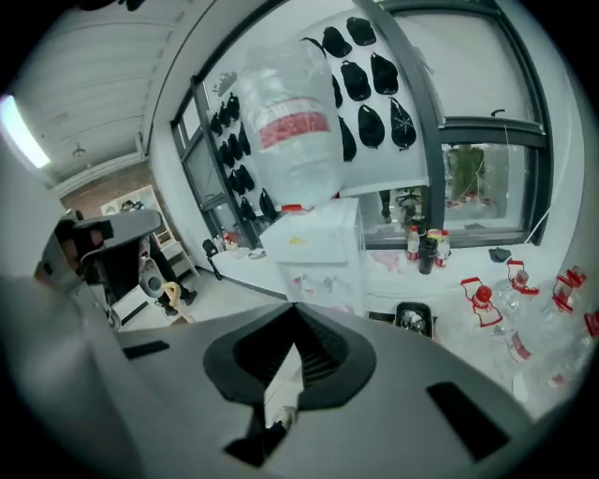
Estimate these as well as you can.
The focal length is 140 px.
In the depth comparison of the dispenser at column 318, row 248 and point column 219, row 153, the closer one is the dispenser at column 318, row 248.
In the depth comparison of point column 325, row 171 and point column 253, row 223, the closer one is point column 325, row 171.
In the depth comparison of point column 392, row 269 and point column 194, row 188, the closer one is point column 392, row 269.
